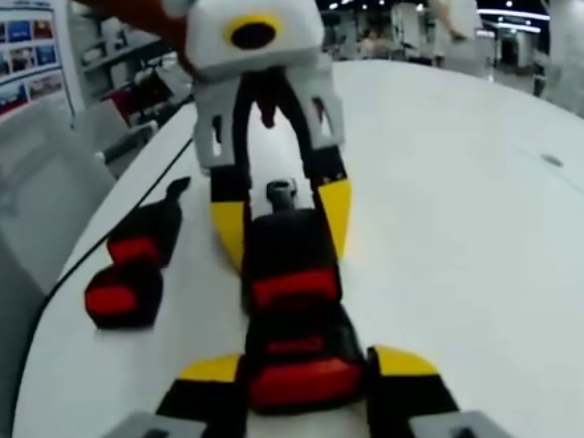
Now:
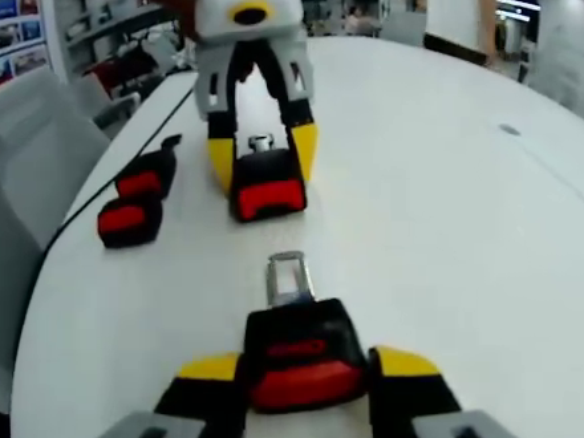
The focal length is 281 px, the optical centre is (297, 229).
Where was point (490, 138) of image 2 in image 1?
[534, 174]
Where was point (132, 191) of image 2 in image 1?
[125, 260]
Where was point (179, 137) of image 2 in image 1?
[188, 181]
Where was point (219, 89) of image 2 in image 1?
[224, 137]
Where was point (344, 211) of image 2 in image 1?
[385, 294]
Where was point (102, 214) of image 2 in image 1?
[90, 290]
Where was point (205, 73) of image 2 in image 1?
[205, 117]
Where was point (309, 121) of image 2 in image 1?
[341, 176]
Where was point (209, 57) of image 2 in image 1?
[209, 96]
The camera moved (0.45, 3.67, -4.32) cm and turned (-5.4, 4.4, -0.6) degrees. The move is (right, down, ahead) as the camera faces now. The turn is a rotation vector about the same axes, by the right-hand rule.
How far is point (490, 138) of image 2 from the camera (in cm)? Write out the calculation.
Match in image 1: (534, 174)
Lens distortion: too large to triangulate
Depth ≈ 30.1 cm
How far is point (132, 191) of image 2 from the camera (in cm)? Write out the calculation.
Match in image 1: (125, 260)
Lens distortion: too large to triangulate
Depth ≈ 21.7 cm
